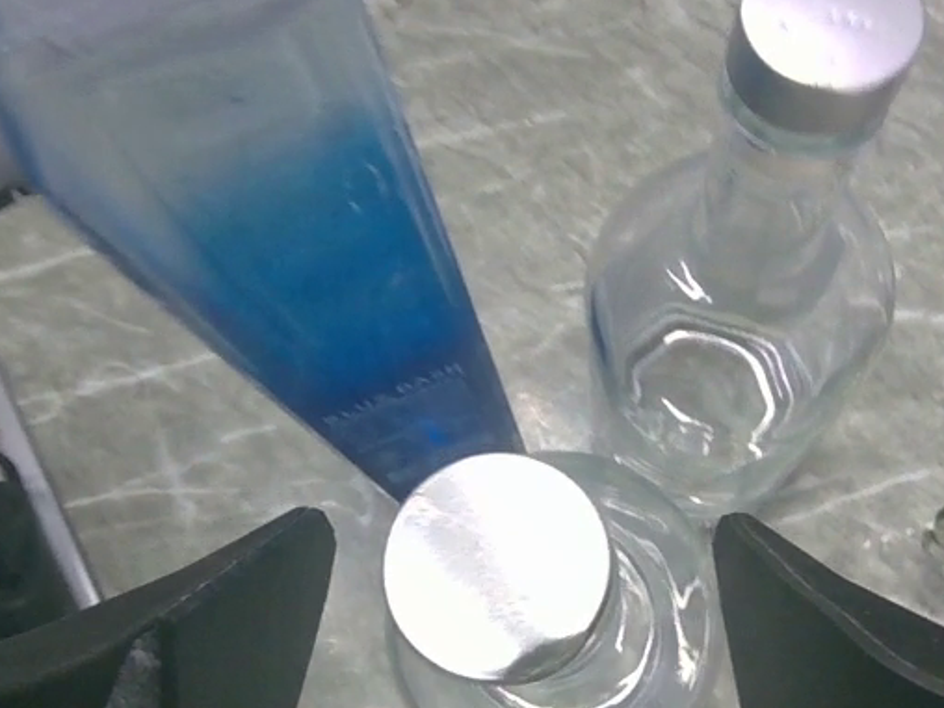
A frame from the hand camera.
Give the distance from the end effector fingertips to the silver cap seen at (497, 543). 0.035 m
